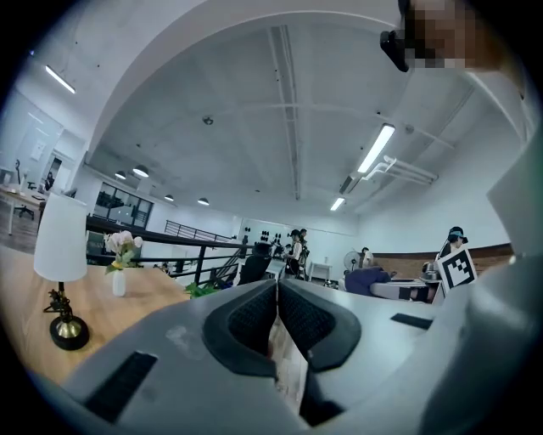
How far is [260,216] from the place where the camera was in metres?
5.899

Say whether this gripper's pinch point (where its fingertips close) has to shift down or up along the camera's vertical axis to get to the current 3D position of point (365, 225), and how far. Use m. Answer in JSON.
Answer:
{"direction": "down", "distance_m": 0.301}

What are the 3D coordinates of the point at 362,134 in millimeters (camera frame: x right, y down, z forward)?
(1755, -1618, 1960)

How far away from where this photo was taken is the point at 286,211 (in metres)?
5.817

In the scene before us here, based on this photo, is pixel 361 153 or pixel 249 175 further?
pixel 249 175

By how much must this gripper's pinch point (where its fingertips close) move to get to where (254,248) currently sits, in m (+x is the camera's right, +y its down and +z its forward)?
(-0.207, 0.291, 1.262)

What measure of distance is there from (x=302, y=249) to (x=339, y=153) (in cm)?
236.2

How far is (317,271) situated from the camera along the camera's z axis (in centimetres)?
487.3

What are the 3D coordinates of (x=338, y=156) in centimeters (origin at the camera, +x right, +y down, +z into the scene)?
(160.4, -147.3, 276.9)

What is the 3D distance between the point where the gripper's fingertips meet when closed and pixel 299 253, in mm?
2349

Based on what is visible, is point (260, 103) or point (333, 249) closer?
point (260, 103)

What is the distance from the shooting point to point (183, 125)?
2.481 meters

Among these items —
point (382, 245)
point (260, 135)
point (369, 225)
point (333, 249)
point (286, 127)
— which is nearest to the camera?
point (286, 127)

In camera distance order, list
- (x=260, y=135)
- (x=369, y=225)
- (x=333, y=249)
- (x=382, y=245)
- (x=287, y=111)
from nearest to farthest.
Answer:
(x=287, y=111)
(x=260, y=135)
(x=382, y=245)
(x=369, y=225)
(x=333, y=249)

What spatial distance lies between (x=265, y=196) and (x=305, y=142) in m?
3.835

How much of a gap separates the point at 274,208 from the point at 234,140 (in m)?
3.507

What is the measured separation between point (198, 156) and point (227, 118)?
2112 millimetres

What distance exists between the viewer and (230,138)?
292.2 cm

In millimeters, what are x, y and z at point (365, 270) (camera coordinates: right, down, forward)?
(172, 101, 200)

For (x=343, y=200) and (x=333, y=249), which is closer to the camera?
(x=343, y=200)

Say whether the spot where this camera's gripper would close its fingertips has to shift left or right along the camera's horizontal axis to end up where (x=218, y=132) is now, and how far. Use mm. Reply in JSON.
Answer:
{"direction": "left", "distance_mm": 1379}

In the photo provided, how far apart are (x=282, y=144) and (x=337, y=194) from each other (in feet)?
9.277

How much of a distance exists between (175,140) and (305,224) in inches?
226.84

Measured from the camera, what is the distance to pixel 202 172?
4.745m

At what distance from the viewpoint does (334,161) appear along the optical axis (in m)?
2.978

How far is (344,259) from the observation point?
476.5 centimetres

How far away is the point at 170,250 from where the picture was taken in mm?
5856
